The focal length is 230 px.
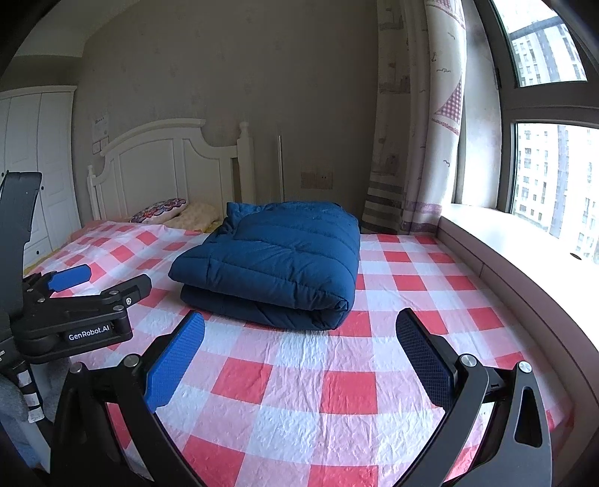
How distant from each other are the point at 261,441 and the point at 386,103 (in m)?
1.135

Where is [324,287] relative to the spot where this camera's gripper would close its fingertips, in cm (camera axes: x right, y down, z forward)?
(2.6, 0.8, 12.3)

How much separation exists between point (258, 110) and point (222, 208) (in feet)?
2.035

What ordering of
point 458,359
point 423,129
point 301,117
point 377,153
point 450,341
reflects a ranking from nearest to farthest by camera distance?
1. point 458,359
2. point 450,341
3. point 423,129
4. point 377,153
5. point 301,117

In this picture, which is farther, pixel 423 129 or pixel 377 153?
pixel 377 153

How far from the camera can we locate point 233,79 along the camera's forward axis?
1.047 m

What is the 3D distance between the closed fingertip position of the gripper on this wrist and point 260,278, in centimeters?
14.3

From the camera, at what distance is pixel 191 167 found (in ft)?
4.075

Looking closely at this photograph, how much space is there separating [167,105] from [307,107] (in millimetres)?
924

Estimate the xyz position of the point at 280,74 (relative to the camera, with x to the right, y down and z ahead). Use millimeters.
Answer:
(-111, -974, 1024)

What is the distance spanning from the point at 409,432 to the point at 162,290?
43.9 centimetres

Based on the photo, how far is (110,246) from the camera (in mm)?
483

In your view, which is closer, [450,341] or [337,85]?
[450,341]

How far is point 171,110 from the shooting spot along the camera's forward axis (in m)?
1.122

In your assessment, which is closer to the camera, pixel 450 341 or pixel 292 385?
pixel 292 385

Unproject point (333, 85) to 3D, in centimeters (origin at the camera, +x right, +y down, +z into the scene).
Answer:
(17.8, -89.0, 102.9)

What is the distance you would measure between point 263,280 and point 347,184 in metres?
1.114

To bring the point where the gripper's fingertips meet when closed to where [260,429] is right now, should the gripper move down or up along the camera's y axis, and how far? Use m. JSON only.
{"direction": "down", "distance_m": 0.131}

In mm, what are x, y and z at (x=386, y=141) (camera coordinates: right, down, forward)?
(370, -462, 873)

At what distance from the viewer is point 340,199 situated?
4.239 ft

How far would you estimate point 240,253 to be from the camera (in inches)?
11.18

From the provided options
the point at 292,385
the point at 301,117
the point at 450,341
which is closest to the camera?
the point at 292,385

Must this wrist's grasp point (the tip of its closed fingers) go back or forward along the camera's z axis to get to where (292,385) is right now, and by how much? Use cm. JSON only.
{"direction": "forward", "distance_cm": 8.2}

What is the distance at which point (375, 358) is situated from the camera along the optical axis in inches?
9.40

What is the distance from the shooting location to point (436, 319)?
29.0 centimetres

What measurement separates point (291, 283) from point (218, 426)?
0.178 metres

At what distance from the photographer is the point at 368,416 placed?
6.69 inches
